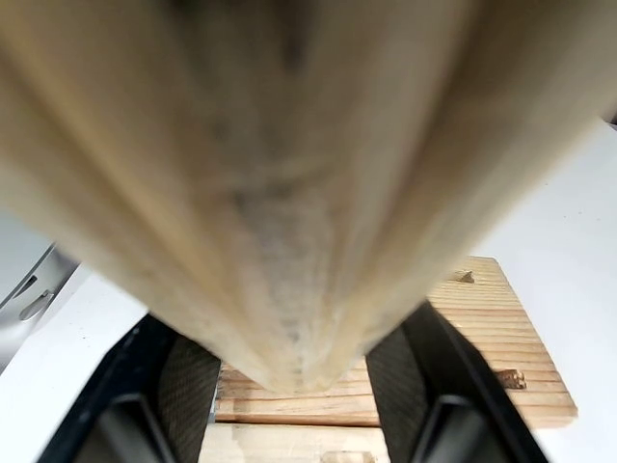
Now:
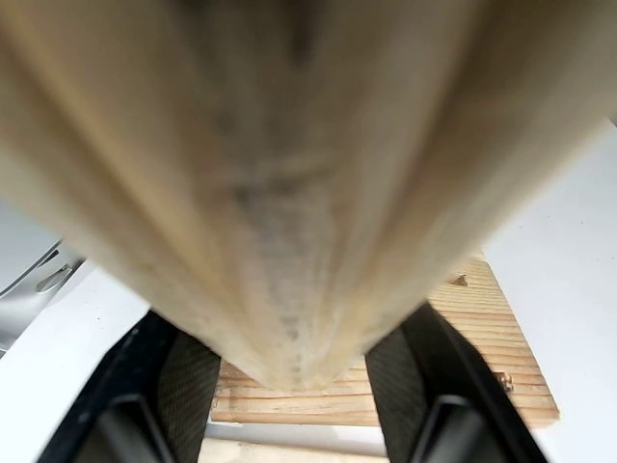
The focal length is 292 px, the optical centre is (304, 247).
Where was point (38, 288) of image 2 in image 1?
[21, 317]
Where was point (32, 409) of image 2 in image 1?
[29, 436]
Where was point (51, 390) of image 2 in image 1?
[46, 415]
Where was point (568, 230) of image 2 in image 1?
[532, 196]
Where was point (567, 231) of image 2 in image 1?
[532, 198]
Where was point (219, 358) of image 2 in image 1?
on the gripper
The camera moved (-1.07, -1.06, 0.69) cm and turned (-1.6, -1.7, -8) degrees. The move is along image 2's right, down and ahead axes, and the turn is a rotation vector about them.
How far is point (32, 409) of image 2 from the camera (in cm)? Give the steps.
Same point in image 1: (29, 436)
Lens distortion: too large to triangulate
Estimated depth ≈ 15.9 cm
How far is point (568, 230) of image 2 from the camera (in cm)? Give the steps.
Same point in image 1: (532, 196)
Lens distortion: small
Without the rotation = (532, 196) rotated by (1.6, 1.7, 8) degrees = (553, 220)
Parallax in x = 553 - 568 = -15 px
Pixels from centre = 553 - 304 = 249 px
Depth = (focal length · move right - pixels from centre · move ahead) / parallax = (292 · (-1.07) - 249 · 0.69) / (-15) = (-312.44 - 171.81) / (-15) = -484.25 / (-15) = 32.3 cm
